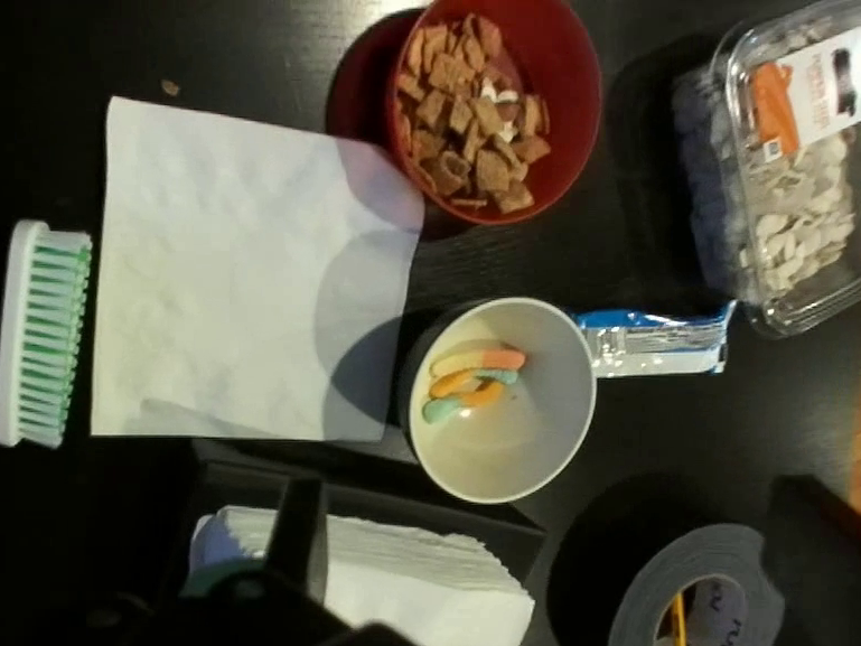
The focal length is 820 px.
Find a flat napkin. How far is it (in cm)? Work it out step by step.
Pixel: (246, 280)
Edges: (248, 438), (267, 124)
Apparent size = √((267 − 248)² + (438 − 124)²) = 315 px
Actual size ≈ 16.7 cm
Distance from the camera = focal length × actual size / apparent size = 820 × 16.7 / 315 = 43.5 cm
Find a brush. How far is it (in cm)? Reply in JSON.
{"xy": [22, 336], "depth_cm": 37.0}
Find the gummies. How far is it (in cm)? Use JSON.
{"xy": [476, 363], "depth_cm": 48.1}
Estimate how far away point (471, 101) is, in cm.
41.9
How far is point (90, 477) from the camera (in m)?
0.43
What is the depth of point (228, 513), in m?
0.42
